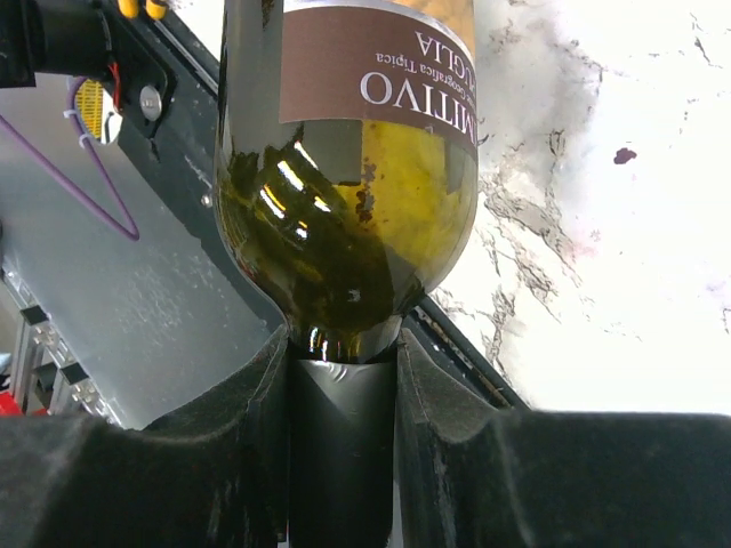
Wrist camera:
[request] How much extra distance from the camera does point 648,208 have compared with point 257,276? Roughly is fine. Spell it out.
[reply] One hundred nine millimetres.
[request] what is distance of point 355,351 to the camera
Roughly is fine. Spell it out.
[reply] One hundred fourteen millimetres.
[request] How far away from the viewer does point 82,101 sit? Roughly is fine. Spell it out.
[reply] Four hundred sixty-two millimetres.
[request] What's the distance to point 295,296 from the camera position? Roughly is fine. Spell it out.
[reply] One hundred nine millimetres.
[request] Point 322,380 or point 97,343, which one's closer?
[reply] Point 322,380.
